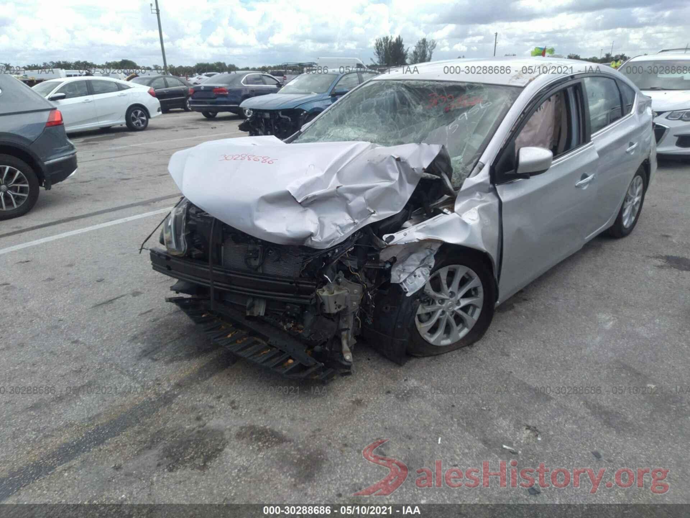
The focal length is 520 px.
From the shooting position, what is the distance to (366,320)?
10.2ft

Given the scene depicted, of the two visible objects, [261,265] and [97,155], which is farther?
[97,155]

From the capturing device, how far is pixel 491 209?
3.27 meters

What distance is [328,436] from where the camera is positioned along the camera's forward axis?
107 inches

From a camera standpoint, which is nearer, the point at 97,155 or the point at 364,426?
the point at 364,426

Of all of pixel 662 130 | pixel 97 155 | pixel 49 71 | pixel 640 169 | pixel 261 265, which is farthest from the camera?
pixel 49 71

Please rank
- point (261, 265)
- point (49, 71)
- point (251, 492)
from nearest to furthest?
1. point (251, 492)
2. point (261, 265)
3. point (49, 71)

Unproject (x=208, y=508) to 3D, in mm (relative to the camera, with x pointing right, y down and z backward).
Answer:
(-598, 1092, -2285)

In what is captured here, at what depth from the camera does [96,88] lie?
14.1 m

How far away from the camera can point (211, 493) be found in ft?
7.75

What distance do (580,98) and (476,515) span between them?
330 centimetres

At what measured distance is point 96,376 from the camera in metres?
3.24

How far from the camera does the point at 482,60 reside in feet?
14.1

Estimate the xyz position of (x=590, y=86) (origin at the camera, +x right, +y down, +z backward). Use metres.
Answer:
(2.04, -1.43, -4.34)

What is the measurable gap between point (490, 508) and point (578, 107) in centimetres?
316

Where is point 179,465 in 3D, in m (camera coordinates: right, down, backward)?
(-0.80, 1.00, -2.52)

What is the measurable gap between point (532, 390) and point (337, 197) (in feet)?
5.32

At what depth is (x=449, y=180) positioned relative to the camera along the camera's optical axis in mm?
3211

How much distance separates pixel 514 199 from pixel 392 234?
3.39 ft

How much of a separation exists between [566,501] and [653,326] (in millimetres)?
2086

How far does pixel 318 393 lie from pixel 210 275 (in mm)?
932

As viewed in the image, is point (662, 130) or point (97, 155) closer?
point (662, 130)

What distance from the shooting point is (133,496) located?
7.70 ft
